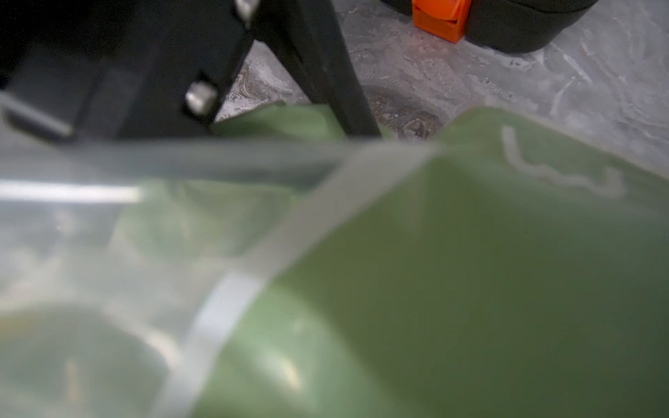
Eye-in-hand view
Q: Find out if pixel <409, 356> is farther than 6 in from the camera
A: No.
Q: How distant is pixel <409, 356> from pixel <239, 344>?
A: ~4.5 cm.
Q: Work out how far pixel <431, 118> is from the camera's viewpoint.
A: ~16.6 cm.
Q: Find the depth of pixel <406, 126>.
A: ~16.7 cm.
